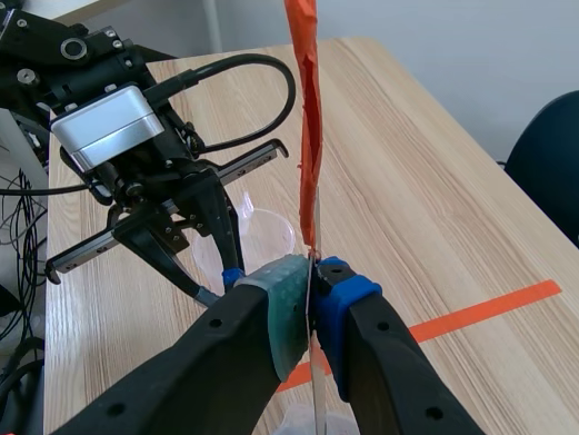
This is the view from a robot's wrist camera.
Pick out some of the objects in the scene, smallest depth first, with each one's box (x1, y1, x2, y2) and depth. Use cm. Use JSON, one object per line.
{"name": "clear cup", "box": [191, 192, 296, 295], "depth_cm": 44.1}
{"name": "orange tape strip", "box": [278, 280, 561, 392], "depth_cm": 45.2}

